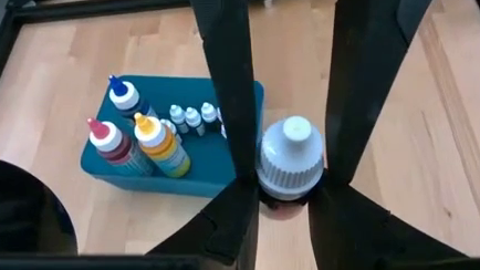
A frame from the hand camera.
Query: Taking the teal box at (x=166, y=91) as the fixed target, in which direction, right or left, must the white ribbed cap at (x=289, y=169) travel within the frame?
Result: Left.
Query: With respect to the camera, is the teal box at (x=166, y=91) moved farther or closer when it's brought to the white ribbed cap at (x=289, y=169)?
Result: Closer.
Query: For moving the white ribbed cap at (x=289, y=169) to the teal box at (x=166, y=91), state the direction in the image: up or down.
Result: Up.
